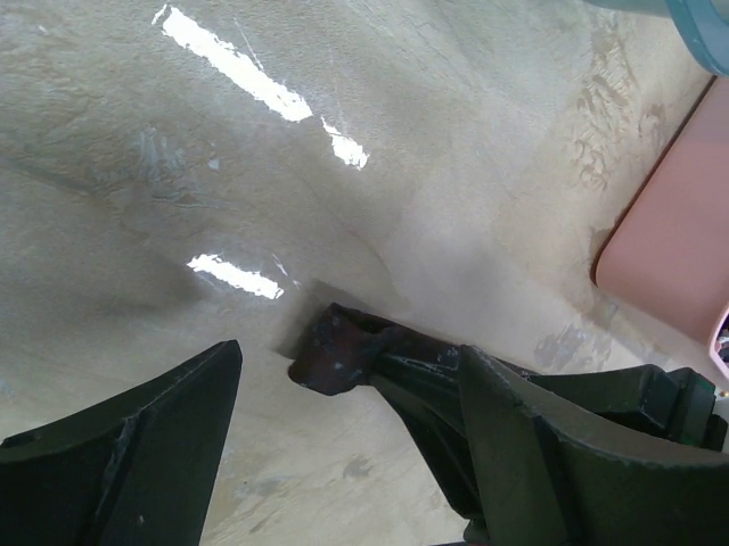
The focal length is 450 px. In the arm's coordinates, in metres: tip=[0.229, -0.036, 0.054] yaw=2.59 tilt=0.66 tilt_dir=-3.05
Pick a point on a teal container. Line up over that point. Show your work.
Teal container: at (699, 19)
Where the gripper would land: (291, 292)
Error right in the image ≈ 0.095 m
Error up in the image ≈ 0.098 m
Image right, in the arm's axes = (cos(yaw), sin(yaw)) = (cos(2.59), sin(2.59)) = (-0.852, 0.524)
Image up, in the arm's axes = (-sin(yaw), cos(yaw)) = (-0.524, -0.852)
Move = error right × image right + error up × image up = 0.095 × (-0.852, 0.524) + 0.098 × (-0.524, -0.852) = (-0.132, -0.034) m
Target = tip + move = (0.229, -0.036) + (-0.132, -0.034) = (0.097, -0.070) m
Length of the move = √((-0.132)² + (-0.034)²) = 0.136 m
Lined up before moving (within 0.02 m)? 0.136 ≥ 0.02, so no
